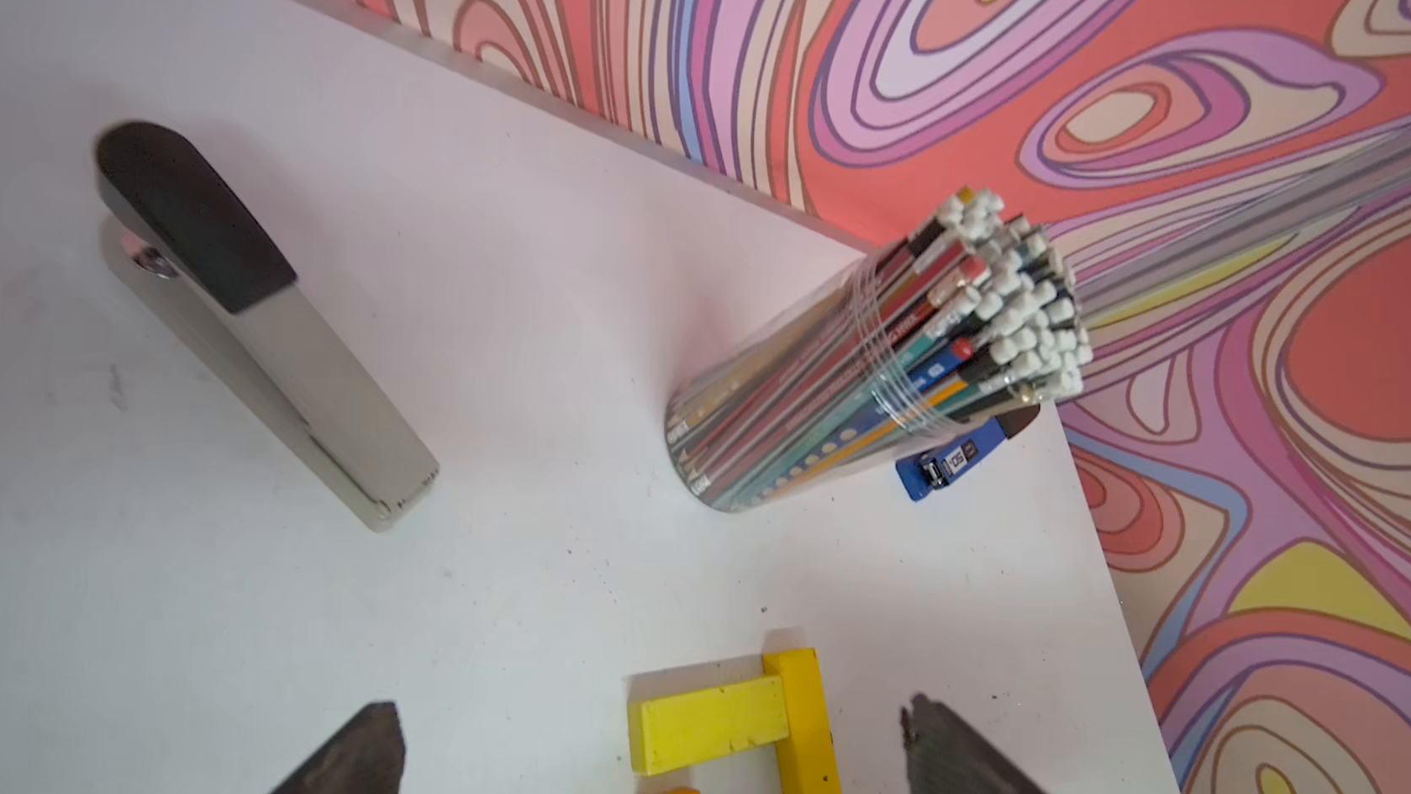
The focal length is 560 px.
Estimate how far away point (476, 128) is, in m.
0.32
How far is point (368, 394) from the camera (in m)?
0.21
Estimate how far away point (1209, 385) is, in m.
0.58
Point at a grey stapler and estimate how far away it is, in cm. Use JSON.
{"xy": [206, 268], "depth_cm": 18.2}
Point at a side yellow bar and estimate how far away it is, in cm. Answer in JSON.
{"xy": [693, 727], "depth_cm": 26.5}
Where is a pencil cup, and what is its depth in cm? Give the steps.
Position in the image: (811, 405)
Opposite edges: (771, 322), (863, 468)
Size in pixels = √((863 − 771)² + (468 − 322)²) = 173 px
Real size ≈ 7.6 cm
Depth = focal length × real size ÷ size in pixels = 560 × 7.6 ÷ 173 = 24.6 cm
